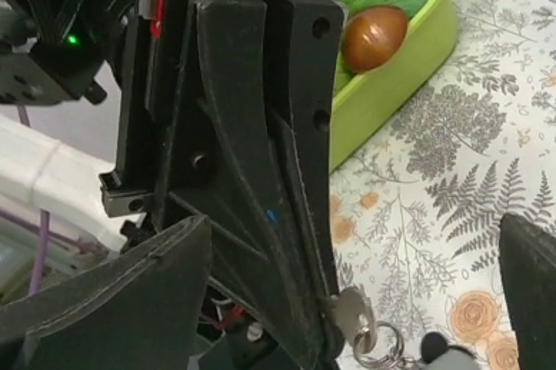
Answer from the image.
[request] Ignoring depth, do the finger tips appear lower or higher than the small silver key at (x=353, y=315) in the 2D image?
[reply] Higher.
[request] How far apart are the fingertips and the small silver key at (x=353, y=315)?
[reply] 0.039 m.
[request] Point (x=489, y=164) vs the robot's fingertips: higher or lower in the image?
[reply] Higher.
